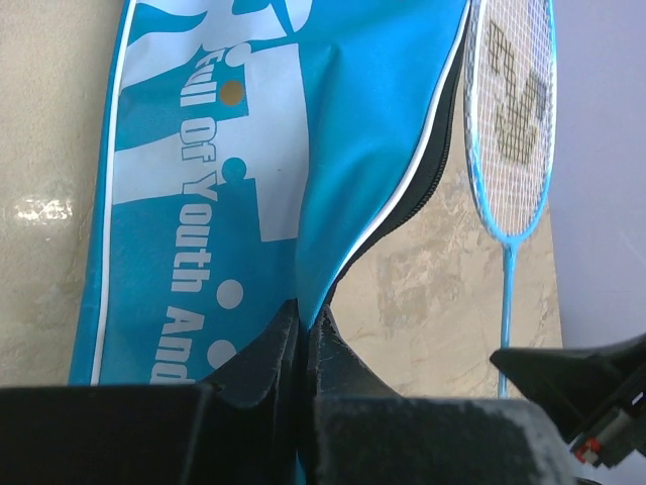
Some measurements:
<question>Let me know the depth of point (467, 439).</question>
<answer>3.1 centimeters</answer>
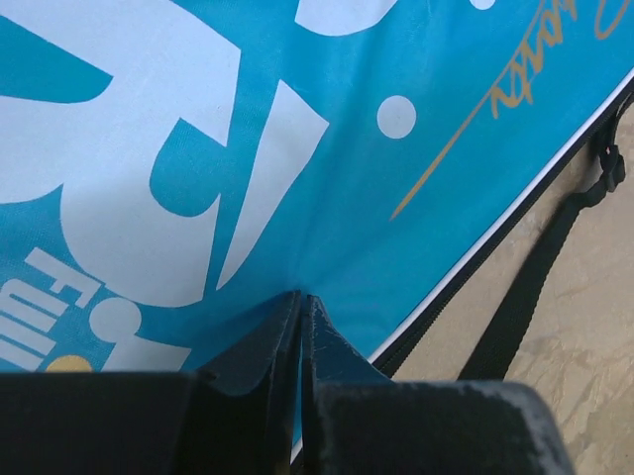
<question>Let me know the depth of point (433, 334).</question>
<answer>18.7 centimeters</answer>
